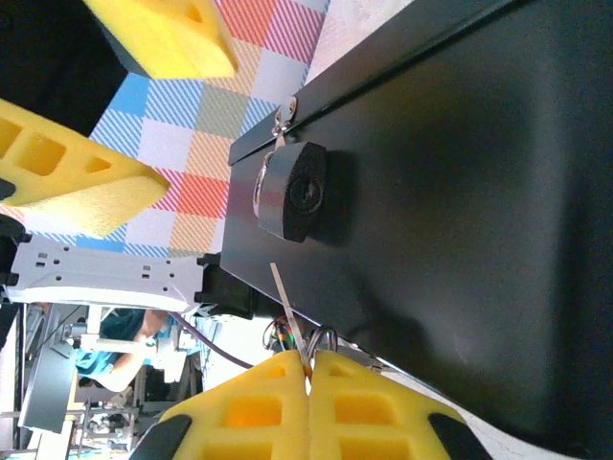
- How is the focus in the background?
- Somewhat soft and grainy
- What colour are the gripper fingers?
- The gripper fingers are yellow.
- Checking: how far is the padlock at column 291, row 192 from my camera right now in centimetres? Round it.
- From where the picture was taken, the padlock at column 291, row 192 is about 12 cm away.
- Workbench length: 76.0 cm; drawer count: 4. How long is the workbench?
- The workbench is 76.0 cm long.
- Estimate the real-world distance between the spot at column 460, row 192 and the point at column 151, row 196. (Unit: centimetres) Round it.
- The vector from the spot at column 460, row 192 to the point at column 151, row 196 has a length of 9 cm.
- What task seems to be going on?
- Unlocking a padlock with a key
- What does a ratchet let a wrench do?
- Turn a fastener without repositioning each stroke
- So which is further, the point at column 275, row 163 or the spot at column 460, row 192?
- For the point at column 275, row 163 versus the spot at column 460, row 192, the deeper object is the point at column 275, row 163.
